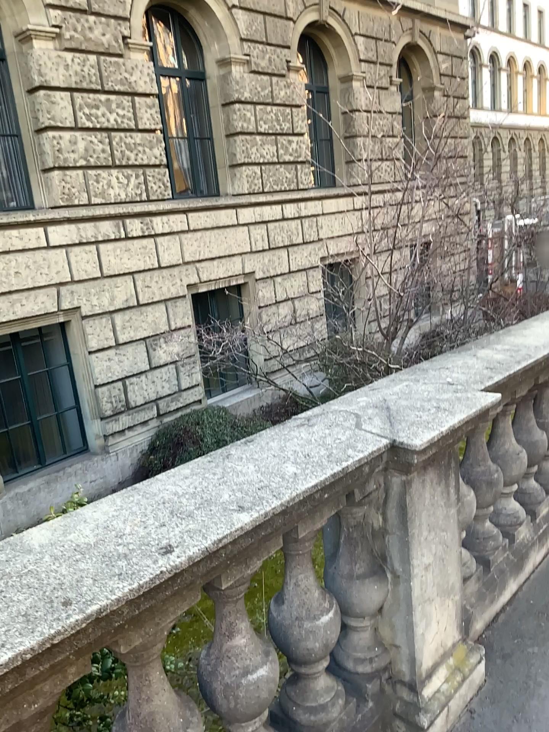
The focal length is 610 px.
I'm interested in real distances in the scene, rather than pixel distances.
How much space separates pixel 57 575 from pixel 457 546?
1469mm

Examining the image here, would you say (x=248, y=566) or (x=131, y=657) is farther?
(x=248, y=566)

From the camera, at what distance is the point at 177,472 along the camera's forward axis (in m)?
1.42

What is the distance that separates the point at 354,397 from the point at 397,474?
0.28 meters

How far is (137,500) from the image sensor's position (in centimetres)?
127

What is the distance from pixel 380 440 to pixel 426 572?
58cm

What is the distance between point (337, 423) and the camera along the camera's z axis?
1636 mm

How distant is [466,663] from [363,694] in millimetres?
482

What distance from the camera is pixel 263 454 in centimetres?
145

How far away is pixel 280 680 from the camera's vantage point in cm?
166

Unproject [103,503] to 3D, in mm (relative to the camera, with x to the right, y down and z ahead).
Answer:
(-361, 308, 1286)

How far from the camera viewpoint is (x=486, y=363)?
2.20 m

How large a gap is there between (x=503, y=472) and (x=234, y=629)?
62.5 inches

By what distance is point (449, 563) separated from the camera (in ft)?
6.47

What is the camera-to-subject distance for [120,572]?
3.32ft

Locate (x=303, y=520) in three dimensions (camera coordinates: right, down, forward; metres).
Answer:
(0.07, 0.40, 1.51)

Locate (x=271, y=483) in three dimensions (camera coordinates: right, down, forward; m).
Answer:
(0.00, 0.27, 1.31)

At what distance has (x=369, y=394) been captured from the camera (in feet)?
6.14

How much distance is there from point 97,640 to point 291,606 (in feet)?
2.21
